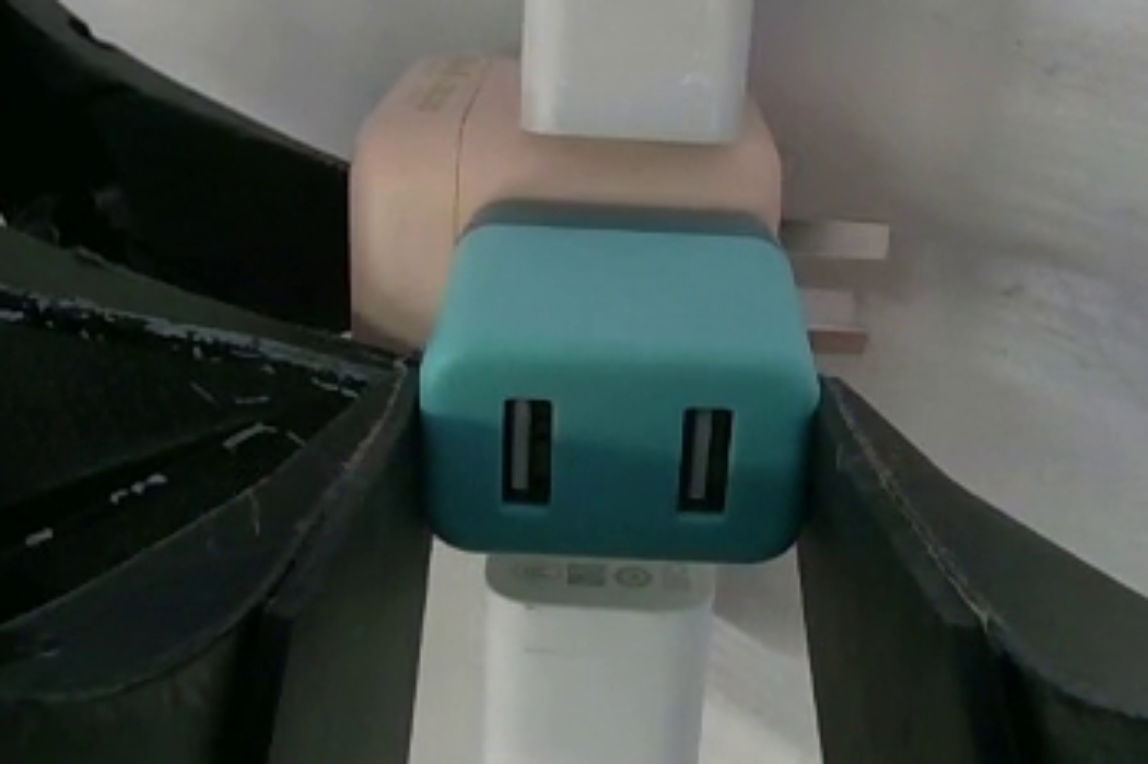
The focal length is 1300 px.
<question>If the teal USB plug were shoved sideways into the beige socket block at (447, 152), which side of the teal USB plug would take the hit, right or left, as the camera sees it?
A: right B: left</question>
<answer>B</answer>
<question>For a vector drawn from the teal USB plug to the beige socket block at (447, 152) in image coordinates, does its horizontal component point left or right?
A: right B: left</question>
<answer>B</answer>
